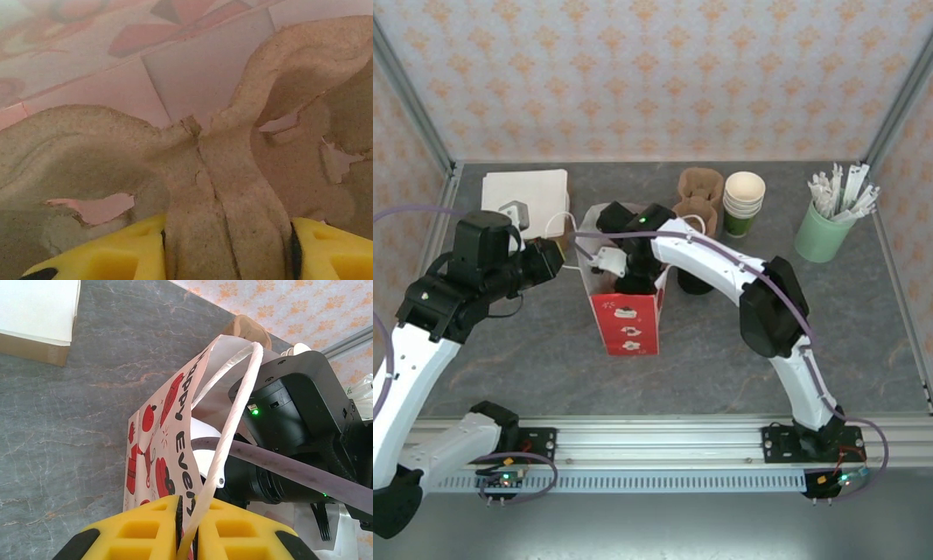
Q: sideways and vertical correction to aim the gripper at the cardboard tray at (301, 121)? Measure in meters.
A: Right by 0.026 meters, up by 0.009 meters
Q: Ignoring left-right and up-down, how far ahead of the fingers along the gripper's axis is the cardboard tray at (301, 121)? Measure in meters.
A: About 0.051 meters
